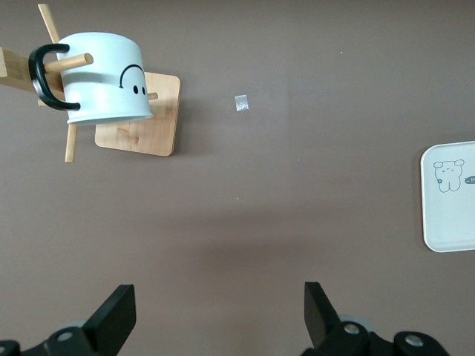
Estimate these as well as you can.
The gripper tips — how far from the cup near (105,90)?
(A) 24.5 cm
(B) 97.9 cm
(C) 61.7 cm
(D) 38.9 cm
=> (A) 24.5 cm
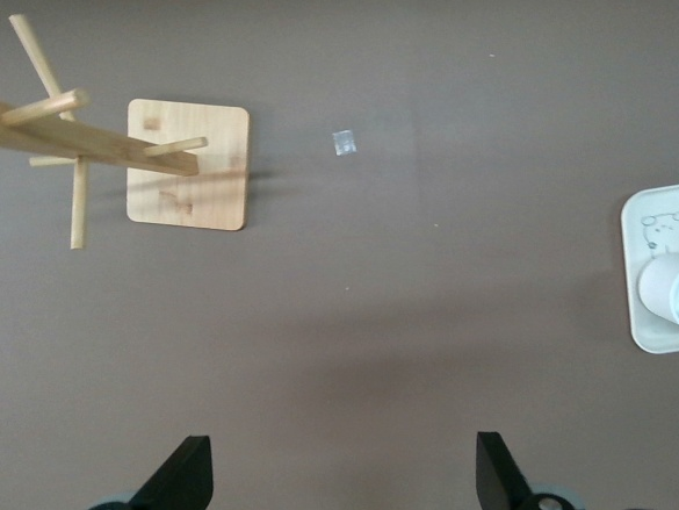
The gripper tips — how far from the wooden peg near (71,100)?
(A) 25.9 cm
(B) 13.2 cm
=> (A) 25.9 cm
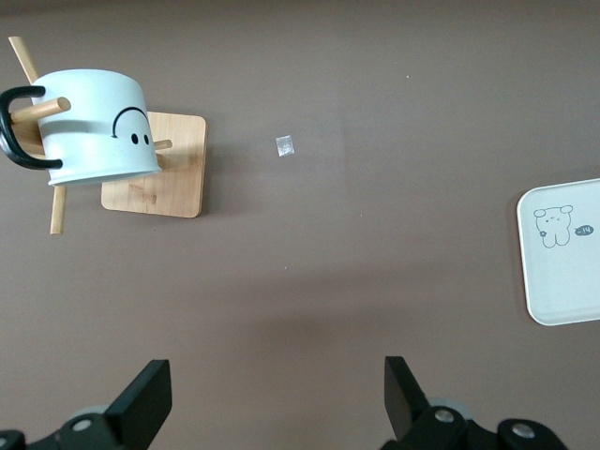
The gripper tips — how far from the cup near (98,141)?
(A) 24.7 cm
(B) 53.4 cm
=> (A) 24.7 cm
